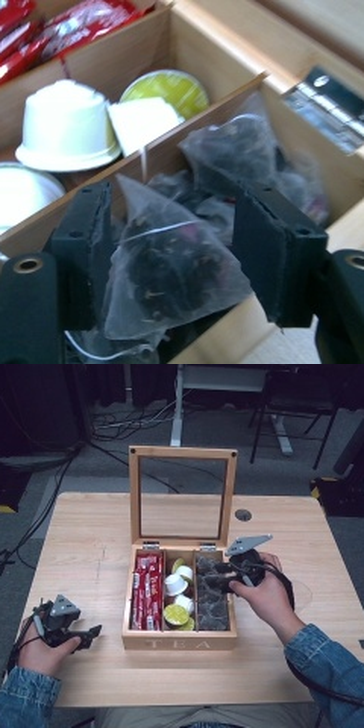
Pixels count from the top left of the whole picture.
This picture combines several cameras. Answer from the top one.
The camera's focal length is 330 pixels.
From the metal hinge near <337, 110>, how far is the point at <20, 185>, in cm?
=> 14.4 cm
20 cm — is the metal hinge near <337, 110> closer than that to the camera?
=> Yes
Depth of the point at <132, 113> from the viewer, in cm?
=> 15.8 cm
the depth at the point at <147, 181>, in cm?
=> 14.8 cm
